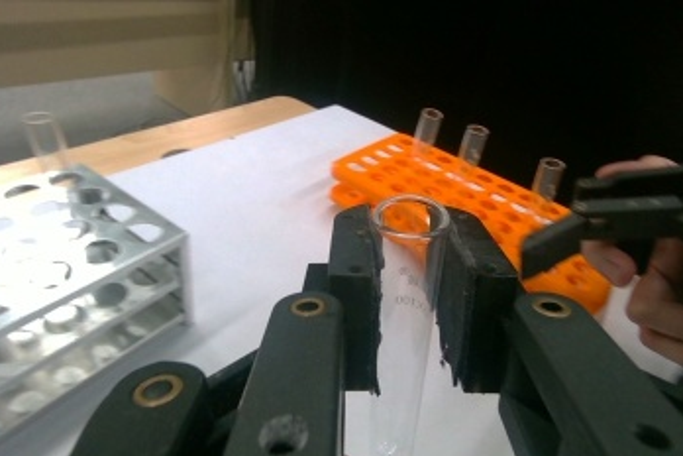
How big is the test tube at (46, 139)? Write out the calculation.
Physical size ≈ 3.2 cm
Endpoints: (37, 112), (56, 169)
Size in the image = √((56 − 37)² + (169 − 112)²) = 60 px
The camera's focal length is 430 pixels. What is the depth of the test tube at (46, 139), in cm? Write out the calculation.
Depth = focal length × physical size / size in the image = 430 × 3.2 / 60 = 22.9 cm
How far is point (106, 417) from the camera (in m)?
0.05
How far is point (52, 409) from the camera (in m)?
0.22
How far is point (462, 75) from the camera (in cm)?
113.4
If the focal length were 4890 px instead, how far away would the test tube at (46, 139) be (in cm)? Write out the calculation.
Depth = focal length × physical size / size in the image = 4890 × 3.2 / 60 = 260.8 cm
